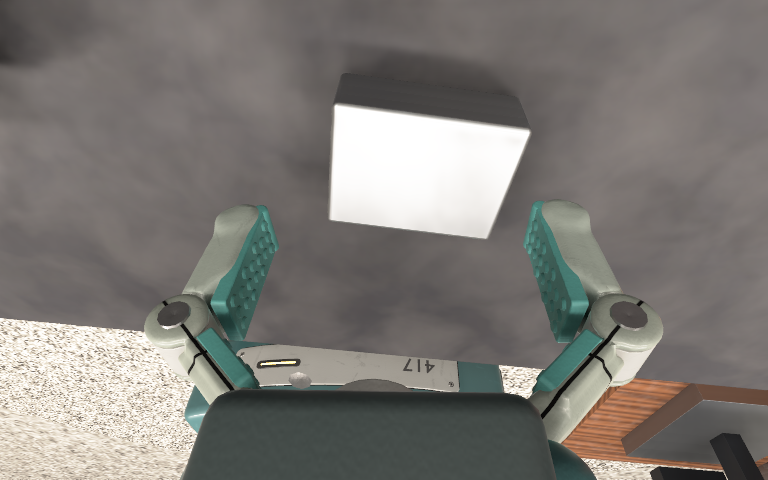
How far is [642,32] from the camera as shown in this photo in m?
0.132

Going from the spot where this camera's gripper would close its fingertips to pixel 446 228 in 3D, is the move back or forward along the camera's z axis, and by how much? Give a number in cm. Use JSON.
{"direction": "forward", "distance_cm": 3.9}

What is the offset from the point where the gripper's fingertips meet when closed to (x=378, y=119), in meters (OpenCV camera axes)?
(-0.006, -0.031, 0.010)

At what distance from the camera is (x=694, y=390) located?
5.576 feet

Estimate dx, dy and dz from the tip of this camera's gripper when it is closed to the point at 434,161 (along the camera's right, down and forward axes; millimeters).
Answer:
(12, -20, 19)

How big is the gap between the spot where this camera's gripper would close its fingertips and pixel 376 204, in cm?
3.4

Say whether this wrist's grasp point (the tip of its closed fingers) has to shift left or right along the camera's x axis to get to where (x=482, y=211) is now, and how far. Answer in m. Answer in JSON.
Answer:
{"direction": "right", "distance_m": 0.031}

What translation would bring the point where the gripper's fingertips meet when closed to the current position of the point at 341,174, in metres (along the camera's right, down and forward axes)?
(-0.018, -0.017, 0.024)

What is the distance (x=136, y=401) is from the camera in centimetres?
229.6

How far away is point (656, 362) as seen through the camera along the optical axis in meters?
0.260

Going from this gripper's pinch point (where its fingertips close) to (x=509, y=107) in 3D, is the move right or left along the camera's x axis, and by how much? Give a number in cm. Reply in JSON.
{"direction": "right", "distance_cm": 3.7}

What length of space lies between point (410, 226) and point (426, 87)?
4.9 cm

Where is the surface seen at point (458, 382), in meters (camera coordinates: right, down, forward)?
(0.065, 0.124, 0.374)

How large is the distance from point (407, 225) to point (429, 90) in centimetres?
4.8

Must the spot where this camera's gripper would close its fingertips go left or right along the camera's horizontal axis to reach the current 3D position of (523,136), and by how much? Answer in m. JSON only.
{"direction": "right", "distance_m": 0.039}

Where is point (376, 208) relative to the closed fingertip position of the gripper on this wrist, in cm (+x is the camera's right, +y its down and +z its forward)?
(-0.7, -0.6, 3.4)

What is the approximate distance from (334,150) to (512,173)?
5.9 cm

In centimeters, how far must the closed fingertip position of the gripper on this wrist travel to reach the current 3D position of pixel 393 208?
3.4

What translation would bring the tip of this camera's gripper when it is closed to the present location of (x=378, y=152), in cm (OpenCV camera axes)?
(-0.6, -2.3, 1.8)

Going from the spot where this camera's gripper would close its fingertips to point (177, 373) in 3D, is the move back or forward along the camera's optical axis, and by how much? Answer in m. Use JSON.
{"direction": "back", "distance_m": 0.025}
